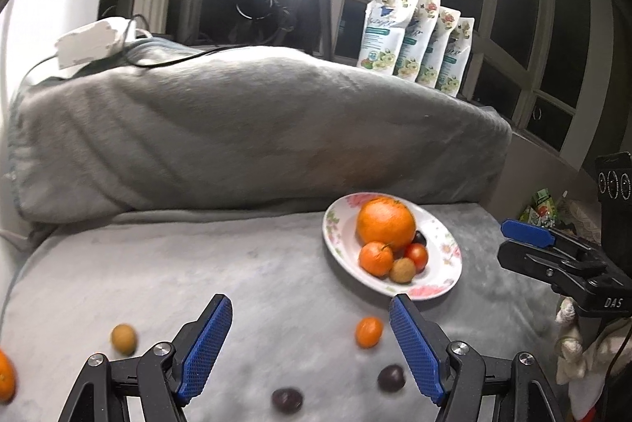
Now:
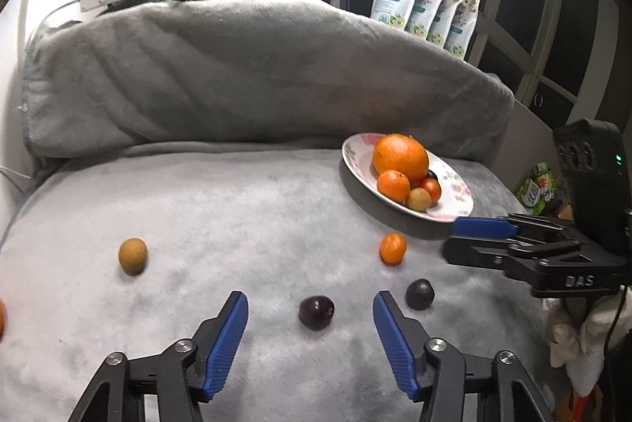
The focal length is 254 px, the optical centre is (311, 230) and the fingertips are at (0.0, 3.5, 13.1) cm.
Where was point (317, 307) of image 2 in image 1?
[285, 401]
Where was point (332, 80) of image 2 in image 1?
[310, 144]
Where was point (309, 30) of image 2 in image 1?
[283, 92]
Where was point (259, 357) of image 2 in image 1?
out of view
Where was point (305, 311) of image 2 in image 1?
[275, 403]
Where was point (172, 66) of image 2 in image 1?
[145, 139]
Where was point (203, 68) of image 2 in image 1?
[176, 140]
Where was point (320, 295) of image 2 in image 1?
[291, 386]
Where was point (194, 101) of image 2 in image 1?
[171, 173]
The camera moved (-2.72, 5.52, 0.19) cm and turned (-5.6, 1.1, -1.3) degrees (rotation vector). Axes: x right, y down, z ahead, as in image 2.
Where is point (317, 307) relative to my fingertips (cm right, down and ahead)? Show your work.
Match in image 1: (285, 401)
Lens distortion: too large to triangulate
Depth by eye ≈ 15.8 cm
Right of the camera ≈ 0.4 cm
Down from the camera ≈ 5.0 cm
From the fingertips = (right, down, depth) − fingertips = (0.4, 5.0, 15.8) − (0.0, 3.5, 13.1) = (0.4, 1.5, 2.7) cm
Would the fingertips close on that exact spot? no
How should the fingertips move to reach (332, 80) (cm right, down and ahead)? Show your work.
Match in image 1: (310, 144)
Lens distortion: too large to triangulate
Depth by eye ≈ 26.2 cm
Right of the camera ≈ 2.4 cm
Down from the camera ≈ -17.7 cm
From the fingertips = (right, down, depth) − fingertips = (2.4, -17.7, 26.2) − (0.0, 3.5, 13.1) = (2.4, -21.2, 13.1) cm
Would the fingertips close on that exact spot? no
